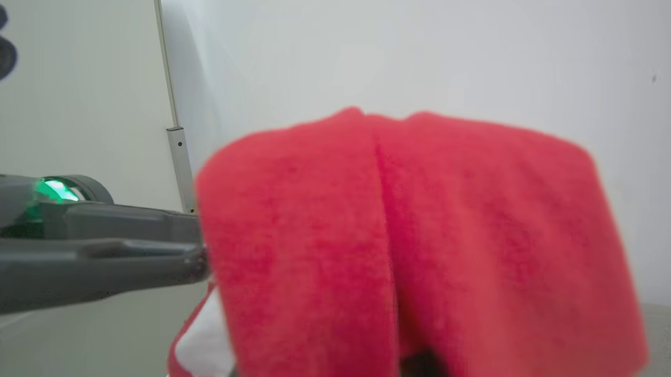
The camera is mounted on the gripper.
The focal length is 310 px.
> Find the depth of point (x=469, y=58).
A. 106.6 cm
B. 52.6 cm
B
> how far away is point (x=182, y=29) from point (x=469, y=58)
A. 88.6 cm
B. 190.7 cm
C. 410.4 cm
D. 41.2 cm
A
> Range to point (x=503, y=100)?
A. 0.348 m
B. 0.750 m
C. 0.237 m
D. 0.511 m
D
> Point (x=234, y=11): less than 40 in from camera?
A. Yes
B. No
A
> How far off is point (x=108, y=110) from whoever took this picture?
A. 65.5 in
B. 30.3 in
B
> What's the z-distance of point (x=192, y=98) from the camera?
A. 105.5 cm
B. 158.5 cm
A
